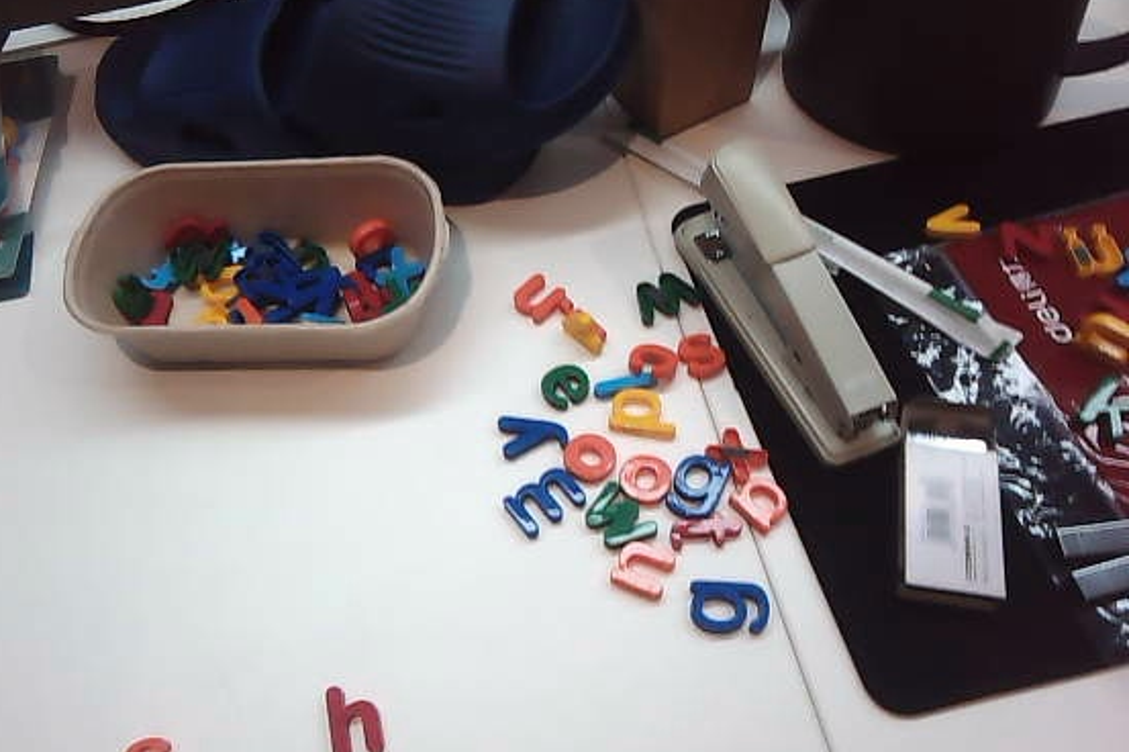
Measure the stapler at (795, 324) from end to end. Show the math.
Real span ≈ 15.3 cm
Opposite edges: (704, 172), (872, 453)
Span in the image = √((872 - 704)² + (453 - 172)²) = 327 px
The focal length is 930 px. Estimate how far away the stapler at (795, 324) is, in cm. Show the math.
Distance from the camera = focal length · real span / span in the image = 930 · 15.3 / 327 = 43.5 cm
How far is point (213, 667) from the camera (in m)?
0.407
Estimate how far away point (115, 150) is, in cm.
57.8
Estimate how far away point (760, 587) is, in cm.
39.5
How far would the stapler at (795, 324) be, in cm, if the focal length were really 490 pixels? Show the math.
Distance from the camera = focal length · real span / span in the image = 490 · 15.3 / 327 = 22.9 cm
